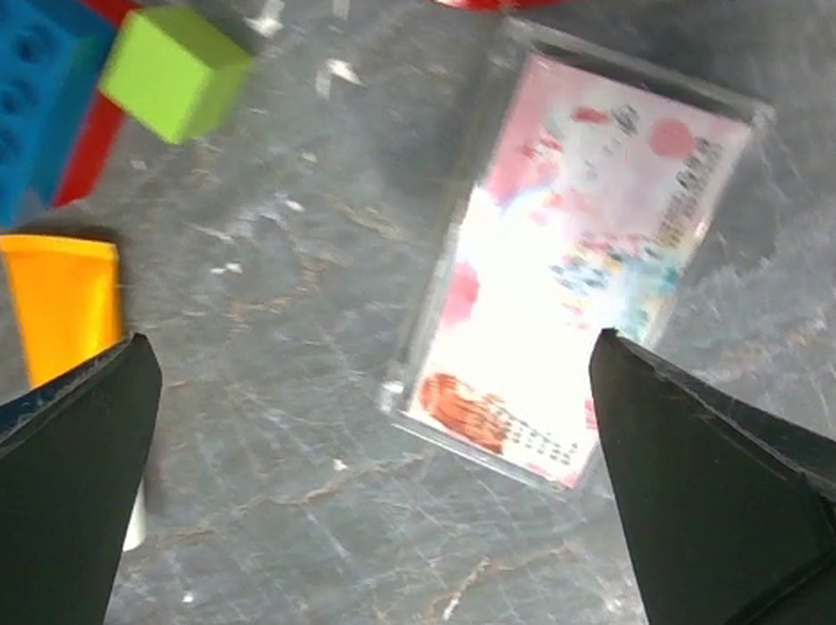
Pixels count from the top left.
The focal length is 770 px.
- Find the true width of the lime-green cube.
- ~3.4 centimetres
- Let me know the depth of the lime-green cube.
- ~19.3 centimetres
